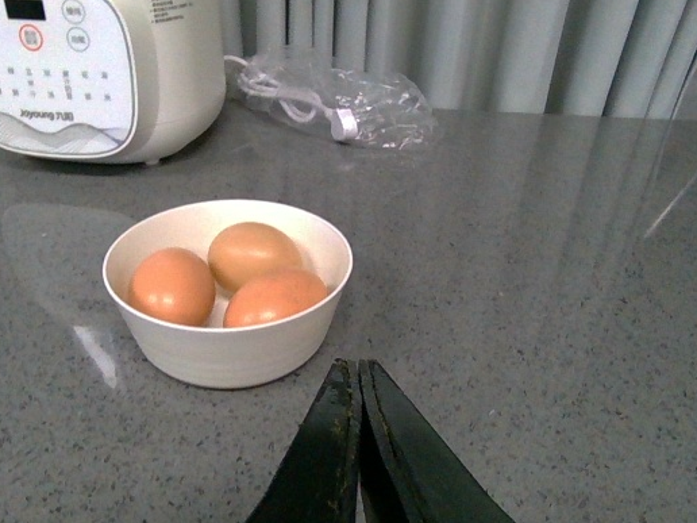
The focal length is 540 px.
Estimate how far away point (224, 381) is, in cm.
23.6
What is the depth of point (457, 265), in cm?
34.6
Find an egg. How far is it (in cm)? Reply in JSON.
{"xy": [173, 281], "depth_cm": 25.0}
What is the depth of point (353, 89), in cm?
52.4
